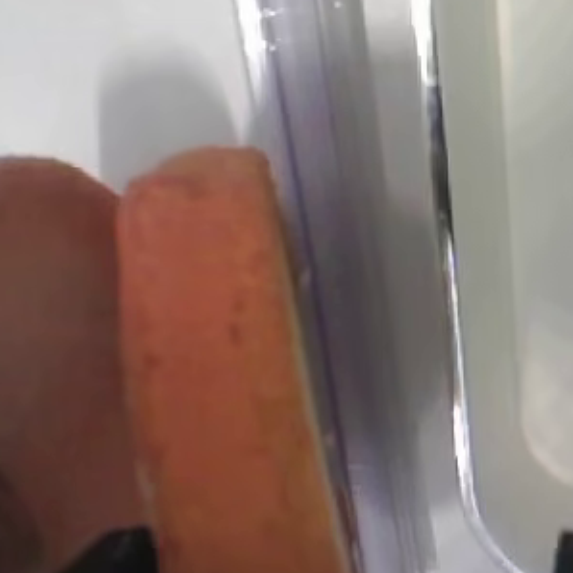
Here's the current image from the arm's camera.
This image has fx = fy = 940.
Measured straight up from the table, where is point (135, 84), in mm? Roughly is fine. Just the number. 0
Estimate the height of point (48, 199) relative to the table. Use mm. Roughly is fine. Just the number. 42
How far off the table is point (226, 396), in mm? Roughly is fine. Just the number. 85
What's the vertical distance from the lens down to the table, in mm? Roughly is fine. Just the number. 162
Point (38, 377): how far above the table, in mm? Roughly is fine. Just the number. 59
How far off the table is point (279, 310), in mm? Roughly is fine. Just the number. 76
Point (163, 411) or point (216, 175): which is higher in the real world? point (163, 411)
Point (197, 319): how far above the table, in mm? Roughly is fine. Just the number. 79
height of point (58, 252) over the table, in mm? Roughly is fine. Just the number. 44
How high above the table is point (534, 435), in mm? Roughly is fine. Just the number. 0
